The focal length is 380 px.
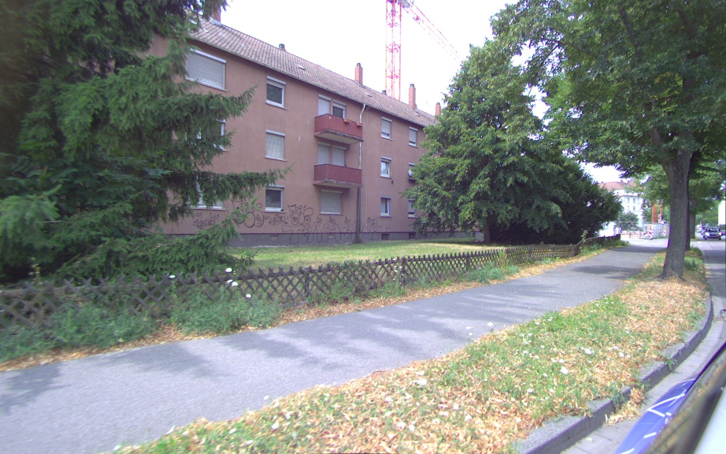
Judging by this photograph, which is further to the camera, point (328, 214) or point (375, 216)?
point (375, 216)

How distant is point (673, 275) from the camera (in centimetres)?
941

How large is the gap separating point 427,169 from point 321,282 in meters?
17.0

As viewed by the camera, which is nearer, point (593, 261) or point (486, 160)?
point (593, 261)

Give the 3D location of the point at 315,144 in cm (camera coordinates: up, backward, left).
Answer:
(443, -2220, 250)

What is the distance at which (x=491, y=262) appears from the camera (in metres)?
9.94

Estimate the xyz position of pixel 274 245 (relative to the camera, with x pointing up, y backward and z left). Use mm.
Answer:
(-1181, -20158, 4488)

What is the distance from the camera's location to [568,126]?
9534 mm

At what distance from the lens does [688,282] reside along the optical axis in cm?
887

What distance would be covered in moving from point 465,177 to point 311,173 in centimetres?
941

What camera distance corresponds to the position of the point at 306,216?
21.7 metres

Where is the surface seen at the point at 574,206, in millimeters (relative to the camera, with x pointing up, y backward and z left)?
(976, -23484, -13574)

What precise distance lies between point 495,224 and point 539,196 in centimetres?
543

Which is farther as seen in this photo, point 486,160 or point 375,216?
point 375,216

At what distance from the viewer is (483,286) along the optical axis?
8.31m

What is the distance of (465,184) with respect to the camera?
22.5 meters

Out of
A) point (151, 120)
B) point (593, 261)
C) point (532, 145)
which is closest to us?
point (151, 120)

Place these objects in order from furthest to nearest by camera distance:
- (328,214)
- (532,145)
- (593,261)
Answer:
(328,214)
(532,145)
(593,261)

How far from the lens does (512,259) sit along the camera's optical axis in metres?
11.2

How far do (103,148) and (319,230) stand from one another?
15.7 metres

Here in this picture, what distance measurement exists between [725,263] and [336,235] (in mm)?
18263

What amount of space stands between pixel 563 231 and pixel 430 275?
18.6m

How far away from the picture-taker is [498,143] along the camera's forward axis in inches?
796
